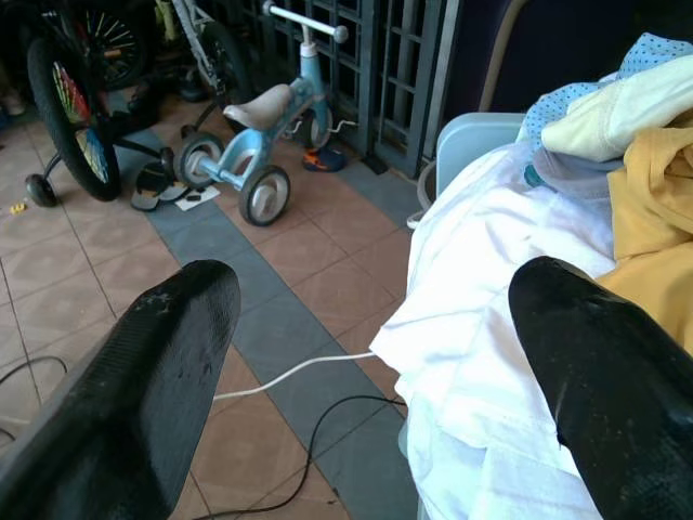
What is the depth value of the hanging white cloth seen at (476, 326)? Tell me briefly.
Depth: 267 millimetres.

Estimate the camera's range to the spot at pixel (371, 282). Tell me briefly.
1134 millimetres from the camera.

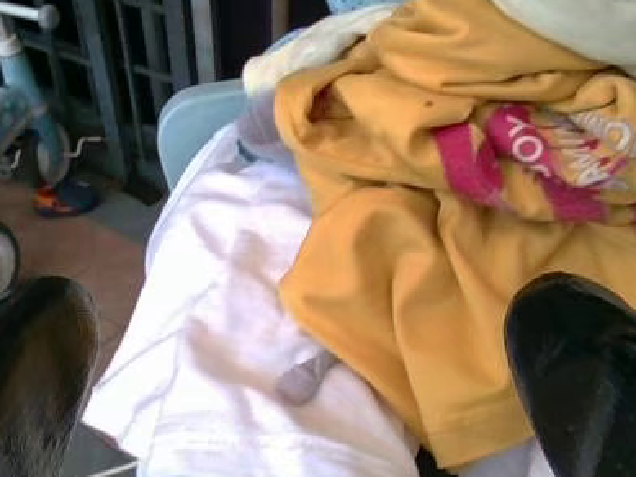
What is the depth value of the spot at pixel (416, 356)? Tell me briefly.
Depth: 267 millimetres.

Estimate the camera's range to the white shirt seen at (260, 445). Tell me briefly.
251 millimetres from the camera.

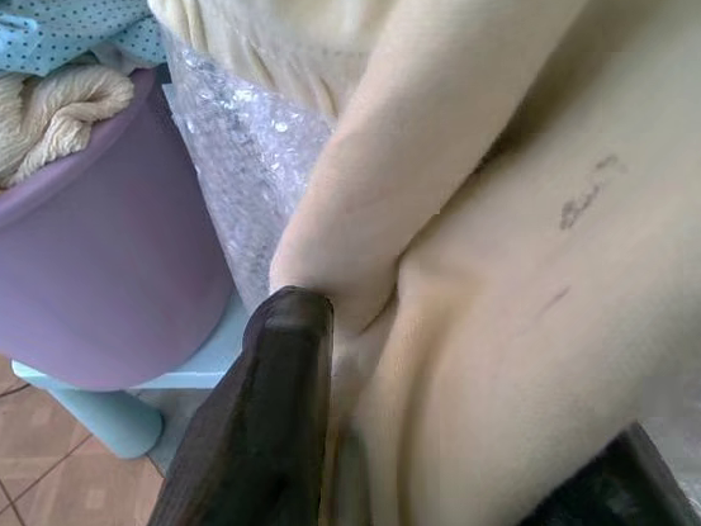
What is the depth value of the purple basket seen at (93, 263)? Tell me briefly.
Depth: 376 millimetres.

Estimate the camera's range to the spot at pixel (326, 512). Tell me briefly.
71 millimetres from the camera.

